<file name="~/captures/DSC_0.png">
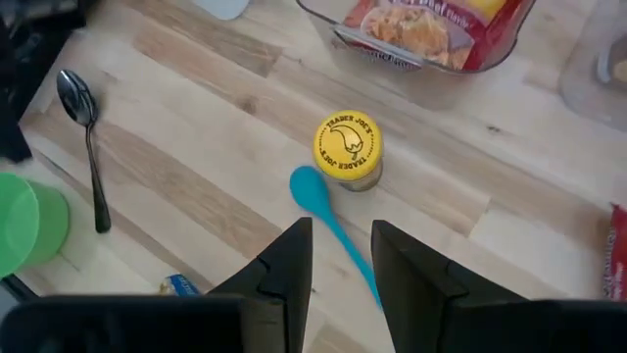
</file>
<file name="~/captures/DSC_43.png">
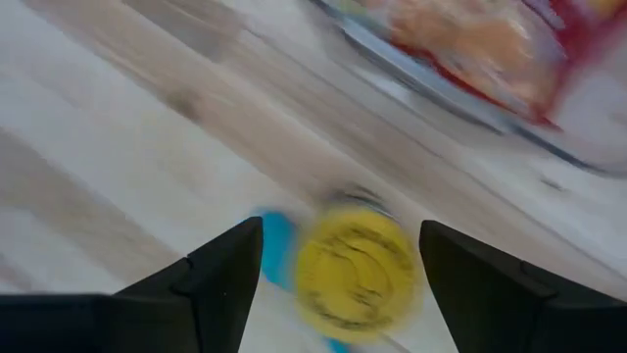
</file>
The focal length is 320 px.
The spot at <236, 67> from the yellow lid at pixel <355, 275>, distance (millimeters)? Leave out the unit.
171
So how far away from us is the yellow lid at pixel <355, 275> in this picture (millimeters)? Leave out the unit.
111
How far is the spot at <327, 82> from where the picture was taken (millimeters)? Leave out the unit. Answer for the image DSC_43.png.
216
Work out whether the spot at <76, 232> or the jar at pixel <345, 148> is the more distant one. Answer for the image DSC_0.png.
spot at <76, 232>
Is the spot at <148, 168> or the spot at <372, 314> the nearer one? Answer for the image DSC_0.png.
spot at <372, 314>
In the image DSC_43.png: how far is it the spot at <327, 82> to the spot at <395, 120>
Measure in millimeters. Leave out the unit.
52
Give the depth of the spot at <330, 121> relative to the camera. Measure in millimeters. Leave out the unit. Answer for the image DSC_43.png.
217
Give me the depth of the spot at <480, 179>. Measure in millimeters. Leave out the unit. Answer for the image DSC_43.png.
210
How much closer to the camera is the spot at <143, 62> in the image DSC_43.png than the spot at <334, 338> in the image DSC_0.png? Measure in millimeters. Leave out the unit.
79
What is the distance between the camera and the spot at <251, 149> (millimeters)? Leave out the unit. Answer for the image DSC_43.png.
224
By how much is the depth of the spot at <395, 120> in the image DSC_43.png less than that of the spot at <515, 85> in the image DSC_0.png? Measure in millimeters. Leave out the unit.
89
